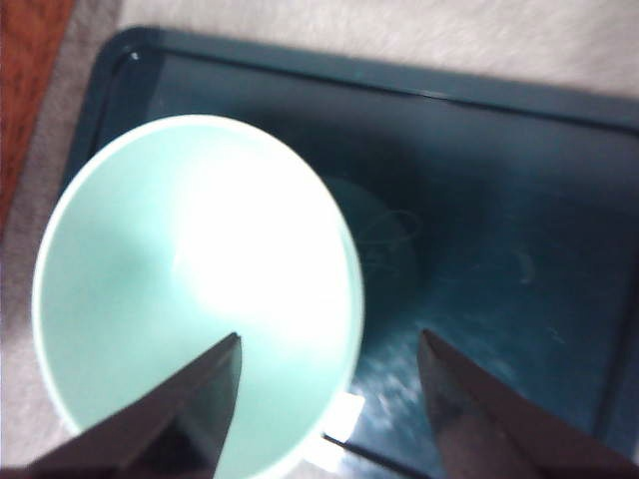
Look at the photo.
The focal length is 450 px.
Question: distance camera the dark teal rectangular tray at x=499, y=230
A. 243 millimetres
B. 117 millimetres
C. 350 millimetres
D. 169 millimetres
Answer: D

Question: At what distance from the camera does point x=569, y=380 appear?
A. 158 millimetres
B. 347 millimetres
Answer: A

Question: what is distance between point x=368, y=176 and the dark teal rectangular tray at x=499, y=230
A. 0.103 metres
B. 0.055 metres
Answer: B

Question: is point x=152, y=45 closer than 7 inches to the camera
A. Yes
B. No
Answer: B

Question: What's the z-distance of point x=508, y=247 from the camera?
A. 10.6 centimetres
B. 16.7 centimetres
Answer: B

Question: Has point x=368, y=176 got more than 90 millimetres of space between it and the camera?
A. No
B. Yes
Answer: B

